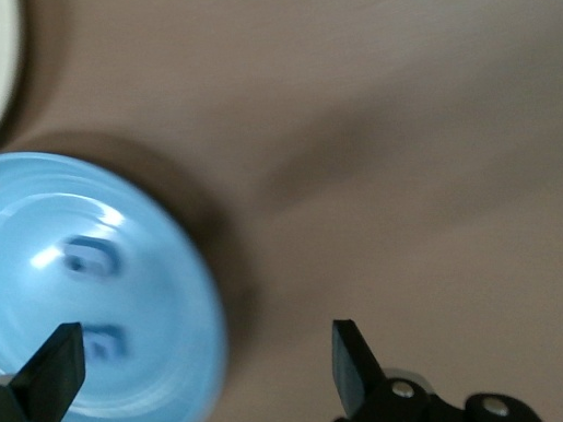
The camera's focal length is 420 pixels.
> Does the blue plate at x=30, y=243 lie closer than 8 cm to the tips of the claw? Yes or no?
No
